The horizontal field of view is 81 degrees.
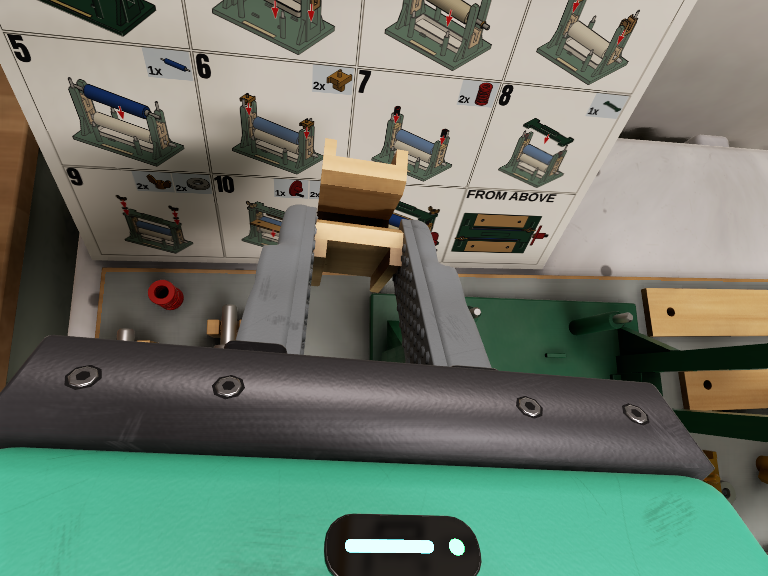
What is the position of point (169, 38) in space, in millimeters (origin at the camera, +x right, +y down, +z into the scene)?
(-127, -148, 266)

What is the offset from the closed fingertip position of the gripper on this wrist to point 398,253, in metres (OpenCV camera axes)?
(0.015, 0.007, -0.014)

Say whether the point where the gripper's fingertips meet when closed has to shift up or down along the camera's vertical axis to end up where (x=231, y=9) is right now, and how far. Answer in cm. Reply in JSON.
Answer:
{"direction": "up", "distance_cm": 14.1}

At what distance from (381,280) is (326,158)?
48 millimetres

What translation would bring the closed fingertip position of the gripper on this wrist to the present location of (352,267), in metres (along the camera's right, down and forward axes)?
(-0.002, 0.011, 0.013)

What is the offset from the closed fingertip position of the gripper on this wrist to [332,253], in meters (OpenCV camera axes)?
(-0.008, 0.006, -0.003)

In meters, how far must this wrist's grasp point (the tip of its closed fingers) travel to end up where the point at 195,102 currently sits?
0.202

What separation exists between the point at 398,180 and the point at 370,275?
0.047m

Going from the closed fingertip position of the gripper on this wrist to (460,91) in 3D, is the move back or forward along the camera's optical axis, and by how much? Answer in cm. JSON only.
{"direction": "forward", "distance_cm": 14.7}

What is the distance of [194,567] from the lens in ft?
0.160

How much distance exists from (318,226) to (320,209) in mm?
33

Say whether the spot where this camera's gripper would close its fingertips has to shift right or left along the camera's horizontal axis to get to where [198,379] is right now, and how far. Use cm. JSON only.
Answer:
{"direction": "left", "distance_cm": 1.9}

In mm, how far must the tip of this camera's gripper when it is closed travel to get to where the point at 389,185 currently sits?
22

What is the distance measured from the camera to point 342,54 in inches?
11.16

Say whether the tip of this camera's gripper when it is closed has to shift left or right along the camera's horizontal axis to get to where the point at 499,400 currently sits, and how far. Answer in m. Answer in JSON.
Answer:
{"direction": "right", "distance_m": 0.030}

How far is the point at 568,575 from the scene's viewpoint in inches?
2.17

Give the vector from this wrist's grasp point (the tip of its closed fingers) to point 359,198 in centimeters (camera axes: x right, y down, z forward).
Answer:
(0.1, -1.4, 0.1)

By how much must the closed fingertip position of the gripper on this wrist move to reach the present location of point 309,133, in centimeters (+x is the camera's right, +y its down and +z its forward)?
(-4.3, -9.2, 15.7)

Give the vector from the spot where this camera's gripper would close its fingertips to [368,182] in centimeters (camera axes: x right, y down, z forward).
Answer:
(0.5, -1.8, -0.8)

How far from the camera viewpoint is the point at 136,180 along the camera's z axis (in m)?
0.333
